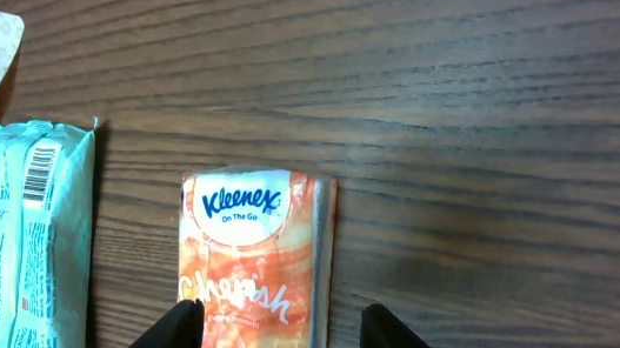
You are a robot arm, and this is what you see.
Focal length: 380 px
If the robot collected items in top-down order as shown in the photo, which of the orange tissue pack or the teal packet located at (14, 265) would be collected later? the teal packet
With only the camera's flash as light, would the teal packet located at (14, 265) receive more flash light than the orange tissue pack? no
Reading the scene right to left like a line of text, which comes first, the teal packet located at (14, 265) or the orange tissue pack? the orange tissue pack
With y pointing up, when moving the mouse from the orange tissue pack to the teal packet located at (14, 265), is the vertical offset negative or positive? negative
Shifting the teal packet located at (14, 265) which way, left or right in the camera view, would widen the horizontal gap between it and the orange tissue pack? left
